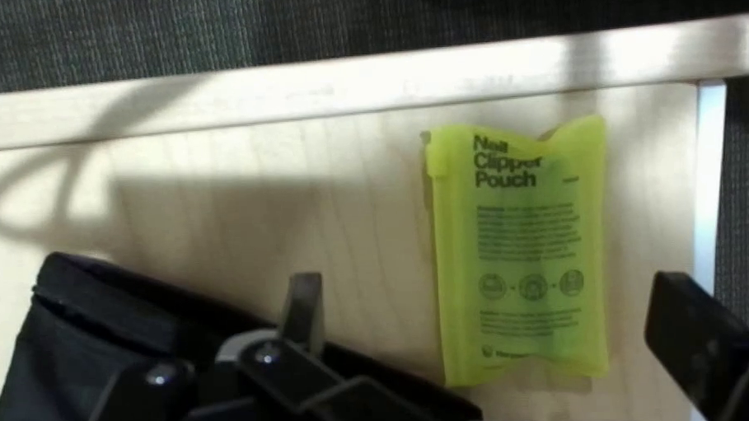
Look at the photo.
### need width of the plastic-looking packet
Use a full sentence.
The real width of the plastic-looking packet is roughly 0.06 m.

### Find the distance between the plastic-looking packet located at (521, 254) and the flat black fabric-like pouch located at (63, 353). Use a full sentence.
Going straight from the plastic-looking packet to the flat black fabric-like pouch covers 0.15 m.

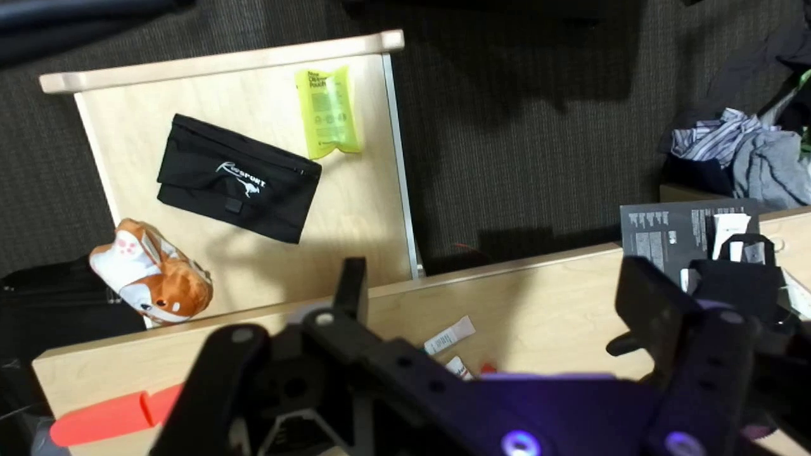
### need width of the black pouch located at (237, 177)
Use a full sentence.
The real width of the black pouch located at (237, 177) is roughly 0.10 m.

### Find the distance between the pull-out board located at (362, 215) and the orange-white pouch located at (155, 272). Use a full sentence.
Going straight from the pull-out board to the orange-white pouch located at (155, 272) covers 0.24 m.

